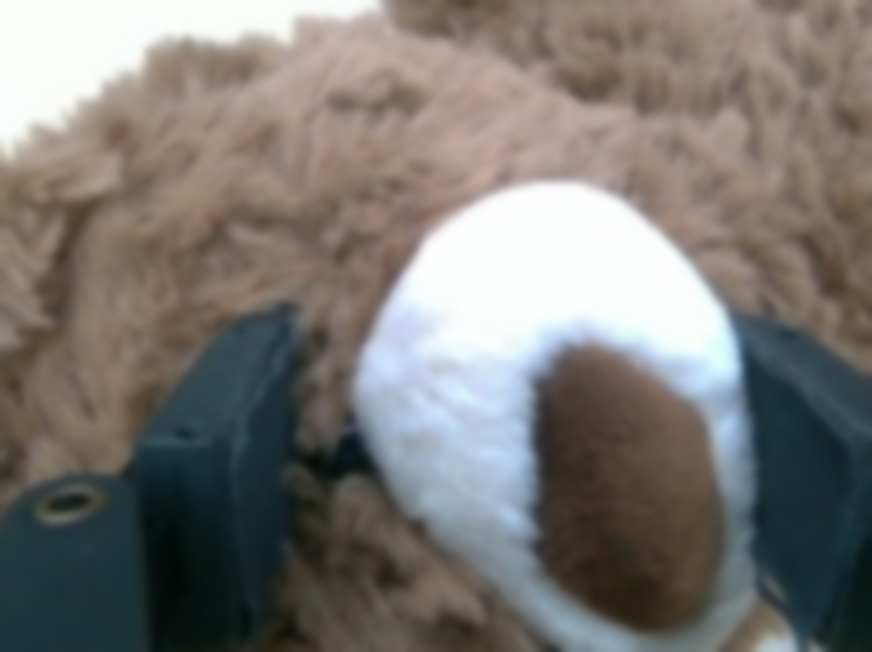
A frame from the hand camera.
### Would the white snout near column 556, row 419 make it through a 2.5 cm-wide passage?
No

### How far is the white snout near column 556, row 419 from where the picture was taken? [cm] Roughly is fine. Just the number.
7

